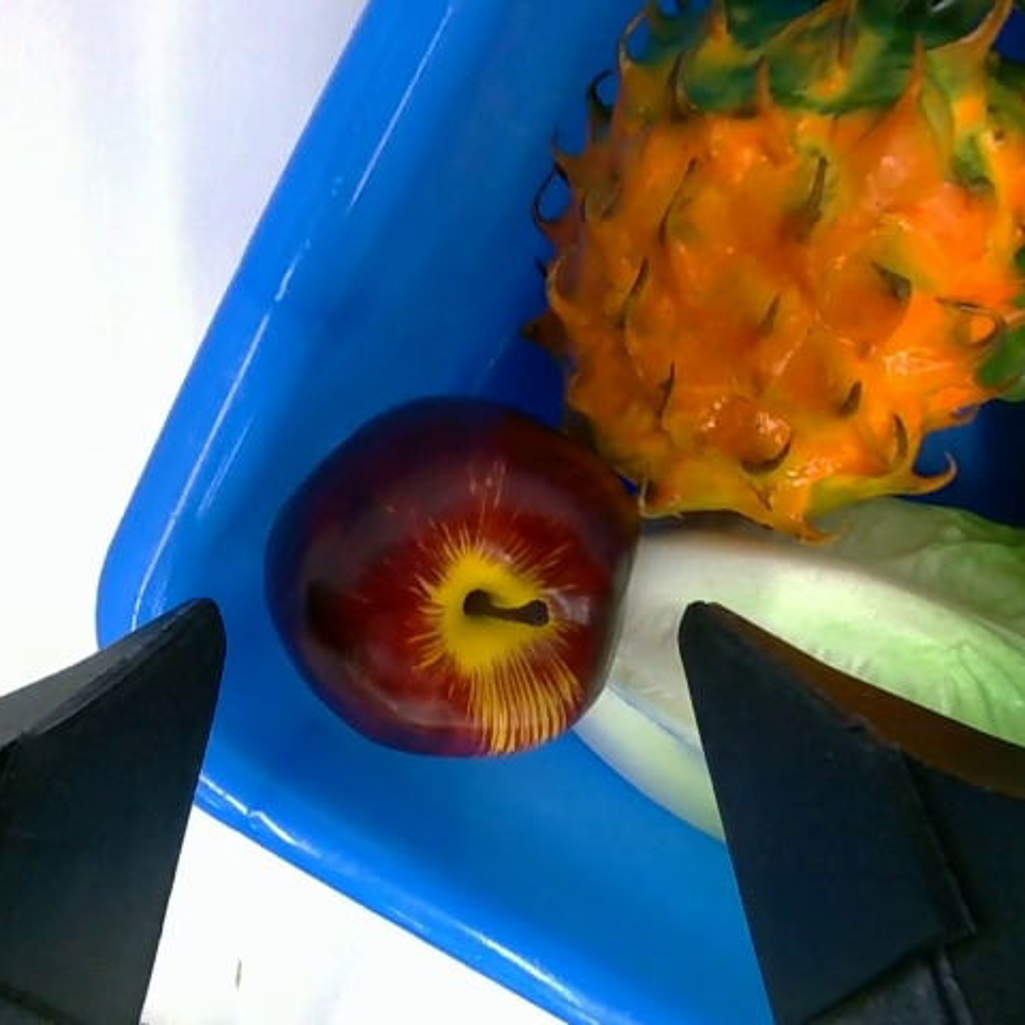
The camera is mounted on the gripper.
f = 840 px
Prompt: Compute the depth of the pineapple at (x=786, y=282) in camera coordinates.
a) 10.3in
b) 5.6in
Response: b

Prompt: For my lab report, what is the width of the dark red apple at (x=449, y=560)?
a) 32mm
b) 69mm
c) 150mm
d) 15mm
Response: b

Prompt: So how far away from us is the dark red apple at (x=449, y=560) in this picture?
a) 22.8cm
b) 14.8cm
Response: b

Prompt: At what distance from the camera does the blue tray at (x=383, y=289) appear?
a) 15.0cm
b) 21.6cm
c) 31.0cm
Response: a

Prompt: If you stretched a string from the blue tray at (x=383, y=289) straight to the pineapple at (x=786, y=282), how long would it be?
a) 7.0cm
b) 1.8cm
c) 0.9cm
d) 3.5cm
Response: a

